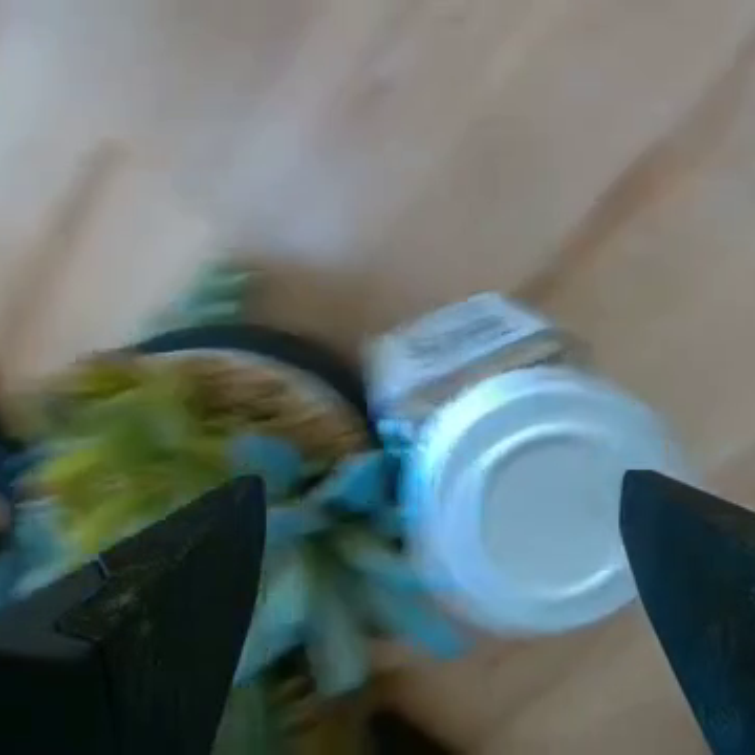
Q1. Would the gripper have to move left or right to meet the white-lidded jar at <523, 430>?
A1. In the photo, the white-lidded jar at <523, 430> is found to the right of the gripper.

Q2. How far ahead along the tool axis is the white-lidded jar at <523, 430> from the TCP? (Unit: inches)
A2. The along-axis distance from the fingertips to the white-lidded jar at <523, 430> works out to 0.3 inches.

